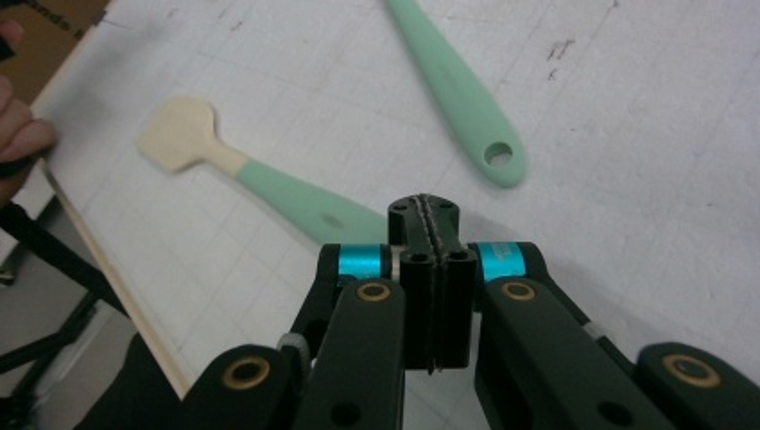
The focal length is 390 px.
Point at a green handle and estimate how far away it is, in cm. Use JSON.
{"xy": [486, 135], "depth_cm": 12.1}
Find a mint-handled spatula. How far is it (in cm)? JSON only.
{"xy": [178, 140], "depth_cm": 21.1}
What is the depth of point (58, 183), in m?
0.271
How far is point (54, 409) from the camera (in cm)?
118.8
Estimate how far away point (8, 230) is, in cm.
32.2
